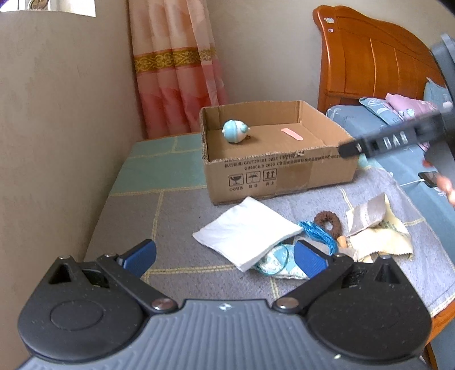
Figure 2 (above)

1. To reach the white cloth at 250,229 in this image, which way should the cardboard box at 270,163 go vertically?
down
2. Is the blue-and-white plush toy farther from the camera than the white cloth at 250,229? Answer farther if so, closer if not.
farther
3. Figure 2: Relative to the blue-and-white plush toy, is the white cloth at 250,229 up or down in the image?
down
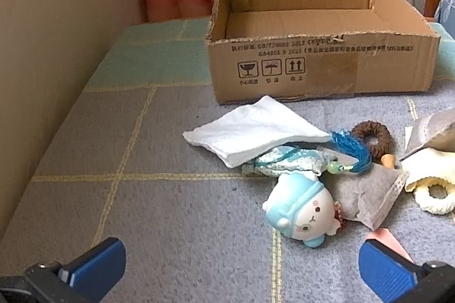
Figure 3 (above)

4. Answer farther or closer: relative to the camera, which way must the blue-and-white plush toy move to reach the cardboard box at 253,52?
farther
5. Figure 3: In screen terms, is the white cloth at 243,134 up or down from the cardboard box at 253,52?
down
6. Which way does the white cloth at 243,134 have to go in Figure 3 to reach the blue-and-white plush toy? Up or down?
down
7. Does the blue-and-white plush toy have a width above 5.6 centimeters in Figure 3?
no
